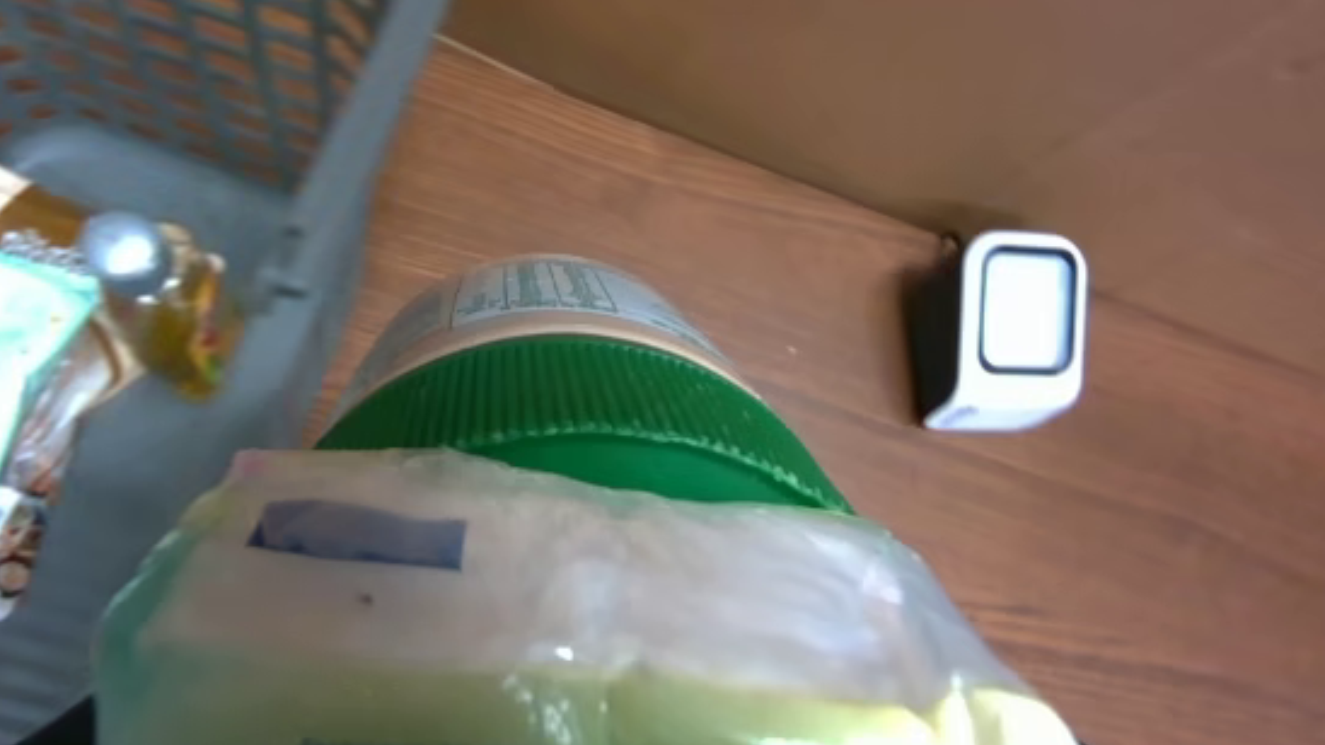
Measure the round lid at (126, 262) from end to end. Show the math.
Real span ≈ 3.1 cm
Opposite edges: (126, 214), (126, 293)
Span in pixels = 293 - 214 = 79 px
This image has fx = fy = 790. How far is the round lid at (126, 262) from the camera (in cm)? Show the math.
Depth = focal length * real span / span in pixels = 790 * 3.1 / 79 = 31.0 cm
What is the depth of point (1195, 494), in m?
0.581
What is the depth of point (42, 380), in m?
0.397
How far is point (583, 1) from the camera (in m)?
0.522
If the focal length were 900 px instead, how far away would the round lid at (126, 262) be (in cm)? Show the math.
Depth = focal length * real span / span in pixels = 900 * 3.1 / 79 = 35.3 cm
